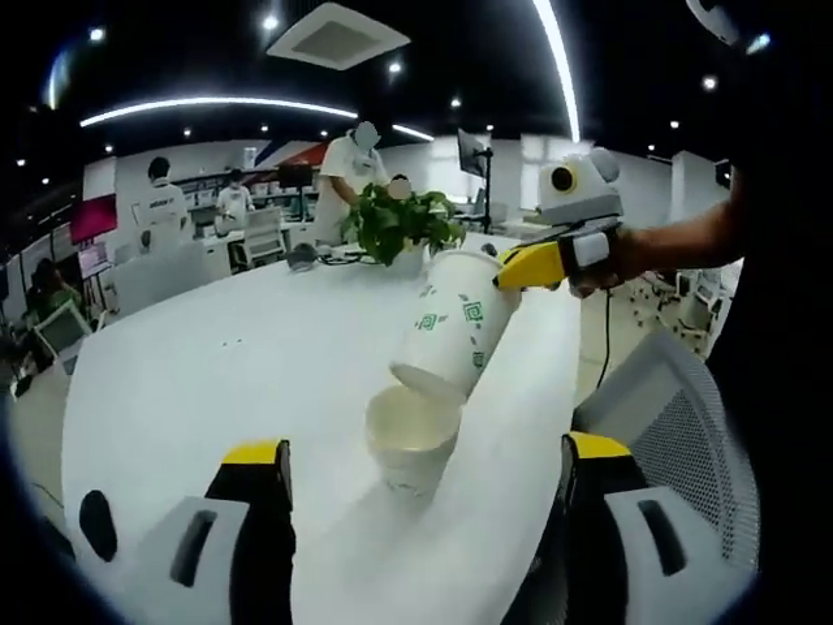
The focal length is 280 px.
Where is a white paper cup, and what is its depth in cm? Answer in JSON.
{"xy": [461, 315], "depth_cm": 15.9}
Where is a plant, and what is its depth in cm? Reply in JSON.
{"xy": [388, 224], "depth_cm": 75.5}
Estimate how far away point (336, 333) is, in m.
0.54
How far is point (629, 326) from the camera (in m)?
2.33
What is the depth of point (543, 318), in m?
0.63
